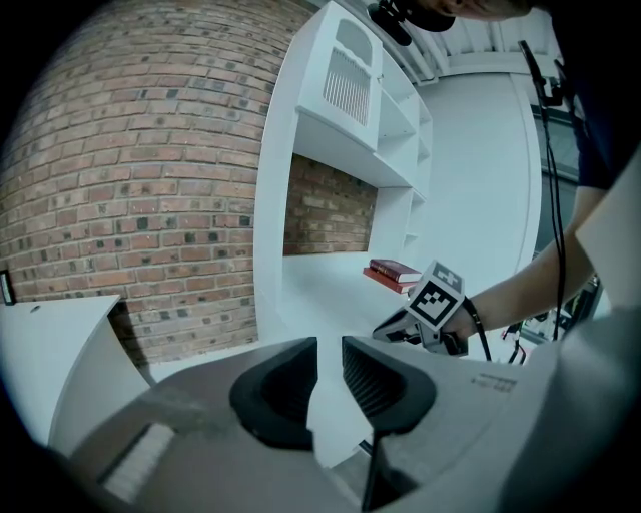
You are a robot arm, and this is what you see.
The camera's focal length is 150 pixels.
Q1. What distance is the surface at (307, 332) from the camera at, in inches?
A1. 13.0 inches

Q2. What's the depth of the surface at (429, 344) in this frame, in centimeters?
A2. 19.6 centimeters

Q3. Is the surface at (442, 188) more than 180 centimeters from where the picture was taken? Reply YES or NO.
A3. NO

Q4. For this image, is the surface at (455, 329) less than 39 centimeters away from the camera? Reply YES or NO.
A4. YES

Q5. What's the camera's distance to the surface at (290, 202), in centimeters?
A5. 63.8 centimeters

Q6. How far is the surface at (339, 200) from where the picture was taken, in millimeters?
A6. 800 millimeters

